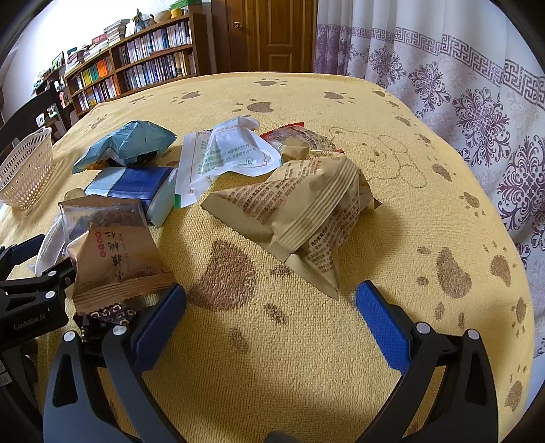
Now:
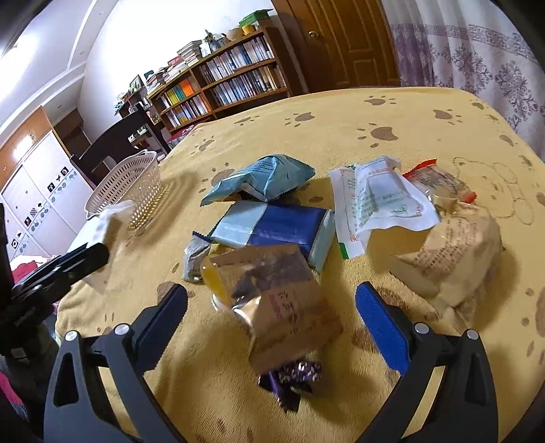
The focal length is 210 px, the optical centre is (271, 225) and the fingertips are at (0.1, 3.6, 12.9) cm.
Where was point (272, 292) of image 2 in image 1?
[99, 230]
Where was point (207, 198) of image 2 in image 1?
[77, 165]
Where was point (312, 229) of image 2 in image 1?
[156, 185]
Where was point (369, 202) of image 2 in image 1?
[213, 157]
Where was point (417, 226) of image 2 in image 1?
[256, 172]
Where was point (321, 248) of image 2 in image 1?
[161, 203]
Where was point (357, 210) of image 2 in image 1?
[202, 166]
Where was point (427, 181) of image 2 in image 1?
[283, 138]
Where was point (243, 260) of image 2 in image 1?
[83, 206]
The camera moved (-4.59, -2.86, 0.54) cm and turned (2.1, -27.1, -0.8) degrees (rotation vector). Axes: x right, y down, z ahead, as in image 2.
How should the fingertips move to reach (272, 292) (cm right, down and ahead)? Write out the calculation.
Same point in image 1: (99, 230)
Lens distortion: noticeable, but triangulation still works here
Corrected for the turn = (99, 230) rotated by (-2.1, 27.1, 0.8) degrees = (225, 235)
Disparity in y = 235 − 292 = -57 px
Pixels from centre = 235 − 225 = 10 px
Depth = (focal length × move down − pixels from centre × move ahead) / disparity = (210 × (-2.86) − 10 × 0.54) / (-57) = (-600.6 − 5.4) / (-57) = -606 / (-57) = 10.6 cm
Right of the camera = (x − centre x) × depth / focal length = (272 − 271) × 10.6 / 210 = 0.1 cm
Down from the camera = (y − centre y) × depth / focal length = (292 − 225) × 10.6 / 210 = 3.4 cm
From the fingertips = (right, down, depth) − fingertips = (0.1, 3.4, 10.6) − (0.1, 3.6, 12.9) = (0.0, -0.2, -2.3) cm
Between the fingers? yes
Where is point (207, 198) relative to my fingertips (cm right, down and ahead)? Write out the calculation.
Same point in image 1: (77, 165)
Lens distortion: too large to triangulate
Depth by eye ≈ 21.0 cm
Right of the camera ≈ -6.7 cm
Down from the camera ≈ -2.8 cm
From the fingertips = (right, down, depth) − fingertips = (-6.7, -2.8, 21.0) − (0.1, 3.6, 12.9) = (-6.8, -6.4, 8.1) cm
Between the fingers? no
